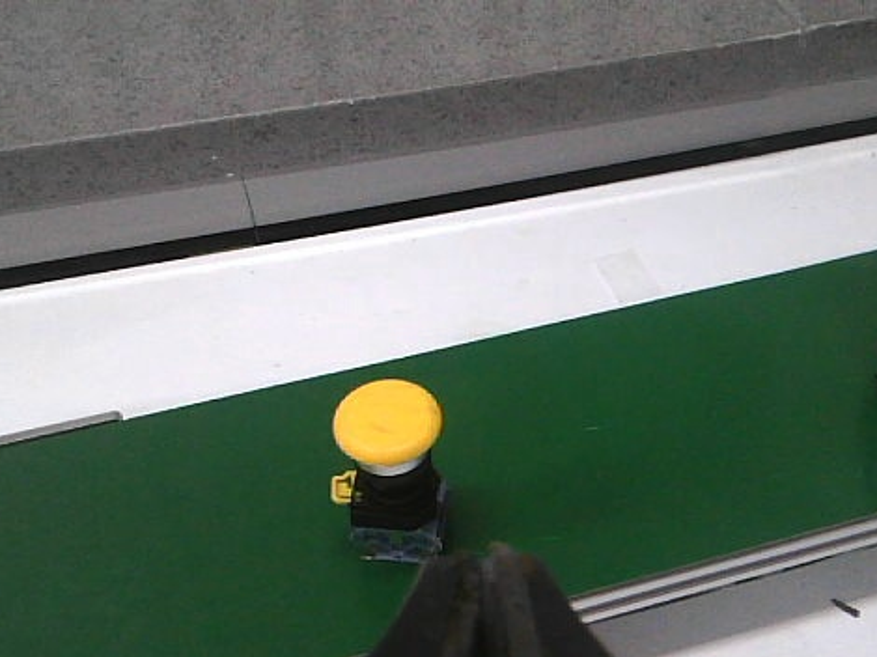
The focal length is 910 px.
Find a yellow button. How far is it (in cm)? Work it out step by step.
Position in the image: (389, 420)
Endpoints: (334, 422), (441, 422)
Size in pixels = 441 - 334 = 107 px
Real size ~ 3.8 cm
Depth = focal length * real size / size in pixels = 910 * 3.8 / 107 = 32.3 cm
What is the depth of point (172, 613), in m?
0.35
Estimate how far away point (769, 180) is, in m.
0.65
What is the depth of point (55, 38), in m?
0.60
